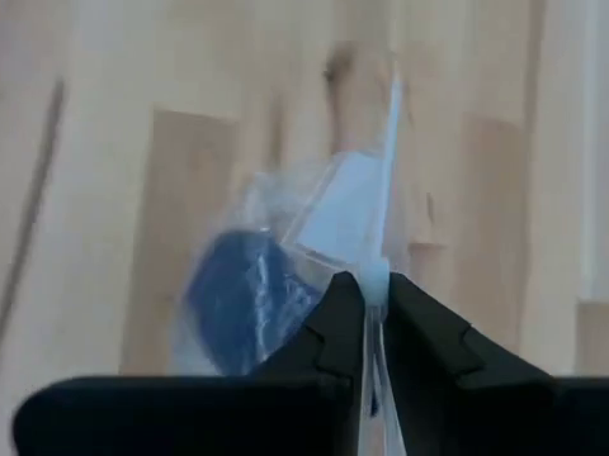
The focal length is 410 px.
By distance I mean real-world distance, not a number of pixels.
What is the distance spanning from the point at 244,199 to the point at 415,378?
167mm

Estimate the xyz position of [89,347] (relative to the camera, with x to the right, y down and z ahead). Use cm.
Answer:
(-10.6, 5.9, 21.2)

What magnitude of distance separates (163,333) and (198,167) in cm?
8.9

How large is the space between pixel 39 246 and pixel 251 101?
0.130 meters

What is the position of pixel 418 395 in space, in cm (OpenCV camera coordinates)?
(2.1, 3.1, 7.5)

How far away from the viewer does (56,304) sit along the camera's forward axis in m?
0.212

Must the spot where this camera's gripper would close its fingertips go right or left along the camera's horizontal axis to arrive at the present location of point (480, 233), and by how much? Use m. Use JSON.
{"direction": "right", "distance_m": 0.088}

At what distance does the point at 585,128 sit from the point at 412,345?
262 millimetres

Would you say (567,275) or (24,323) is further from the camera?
(567,275)

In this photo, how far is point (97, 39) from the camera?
8.90 inches

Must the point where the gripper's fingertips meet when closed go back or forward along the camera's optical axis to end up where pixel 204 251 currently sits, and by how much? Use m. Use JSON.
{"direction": "forward", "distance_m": 0.116}

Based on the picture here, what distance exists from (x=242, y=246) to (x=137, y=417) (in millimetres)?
191

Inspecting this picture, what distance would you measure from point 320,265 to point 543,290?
142 mm

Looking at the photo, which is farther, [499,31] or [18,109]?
[499,31]

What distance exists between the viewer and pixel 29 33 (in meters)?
0.222

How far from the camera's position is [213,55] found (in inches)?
9.18

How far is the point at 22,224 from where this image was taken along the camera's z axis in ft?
0.699

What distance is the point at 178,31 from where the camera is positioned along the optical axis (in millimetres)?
232

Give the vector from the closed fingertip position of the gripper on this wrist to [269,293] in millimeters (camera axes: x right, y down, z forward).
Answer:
(-37, 17, 116)

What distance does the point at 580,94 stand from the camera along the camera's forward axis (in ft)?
0.855

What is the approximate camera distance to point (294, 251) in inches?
9.01

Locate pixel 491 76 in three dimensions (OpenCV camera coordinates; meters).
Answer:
(0.119, -0.097, 0.253)

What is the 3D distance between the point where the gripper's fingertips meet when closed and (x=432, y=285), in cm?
14.1

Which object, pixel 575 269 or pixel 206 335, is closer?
pixel 206 335

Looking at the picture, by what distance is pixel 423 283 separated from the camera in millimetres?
236
